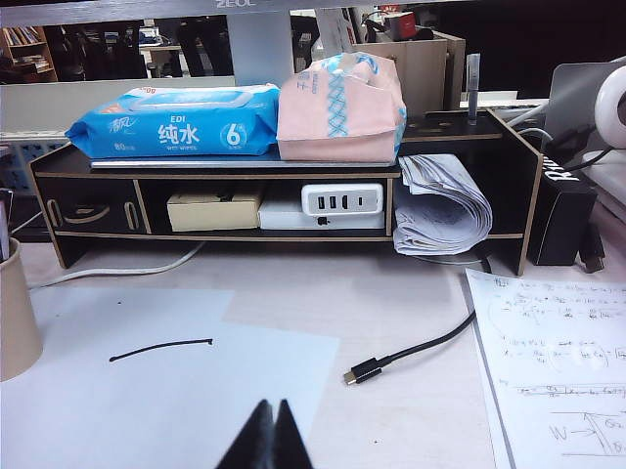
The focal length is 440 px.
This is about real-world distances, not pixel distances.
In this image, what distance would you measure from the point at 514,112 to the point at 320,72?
379mm

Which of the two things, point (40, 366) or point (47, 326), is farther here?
point (47, 326)

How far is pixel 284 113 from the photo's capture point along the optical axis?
391mm

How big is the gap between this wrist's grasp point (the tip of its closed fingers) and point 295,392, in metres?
0.23

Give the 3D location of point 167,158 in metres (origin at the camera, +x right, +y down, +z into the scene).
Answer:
(-0.146, -0.072, 0.430)

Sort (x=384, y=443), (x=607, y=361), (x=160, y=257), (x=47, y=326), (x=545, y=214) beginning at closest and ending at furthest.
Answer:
(x=384, y=443), (x=607, y=361), (x=47, y=326), (x=545, y=214), (x=160, y=257)

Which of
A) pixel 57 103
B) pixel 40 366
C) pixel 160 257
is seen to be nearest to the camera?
pixel 40 366

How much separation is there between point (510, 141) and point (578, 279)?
15.0 centimetres

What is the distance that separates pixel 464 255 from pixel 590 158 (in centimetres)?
25.6

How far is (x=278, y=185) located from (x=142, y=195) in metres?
0.14

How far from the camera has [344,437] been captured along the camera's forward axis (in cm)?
28.1

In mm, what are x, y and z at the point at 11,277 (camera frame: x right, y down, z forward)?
(-220, 32, 319)

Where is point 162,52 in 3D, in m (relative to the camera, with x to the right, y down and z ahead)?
(-1.271, -1.476, 3.644)

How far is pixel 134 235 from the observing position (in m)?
0.46

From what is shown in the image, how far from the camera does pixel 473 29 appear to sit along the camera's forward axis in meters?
0.62

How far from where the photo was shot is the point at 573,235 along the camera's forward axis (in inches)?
16.96

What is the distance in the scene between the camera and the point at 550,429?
27.8 centimetres

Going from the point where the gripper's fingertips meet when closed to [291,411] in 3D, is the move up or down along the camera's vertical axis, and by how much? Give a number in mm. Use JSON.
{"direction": "down", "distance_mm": 84}

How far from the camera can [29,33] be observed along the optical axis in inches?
164.17

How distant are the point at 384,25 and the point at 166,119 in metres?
0.37

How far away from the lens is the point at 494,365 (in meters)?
0.33

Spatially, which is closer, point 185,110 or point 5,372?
point 5,372

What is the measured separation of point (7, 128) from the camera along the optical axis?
677 mm

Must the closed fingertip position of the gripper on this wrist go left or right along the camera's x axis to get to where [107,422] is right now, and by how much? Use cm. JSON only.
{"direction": "left", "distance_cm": 13.3}

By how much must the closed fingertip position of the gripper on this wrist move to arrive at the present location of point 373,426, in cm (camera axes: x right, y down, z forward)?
(4.4, 8.7, 19.1)

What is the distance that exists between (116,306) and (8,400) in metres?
0.12

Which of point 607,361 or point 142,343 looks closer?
point 607,361
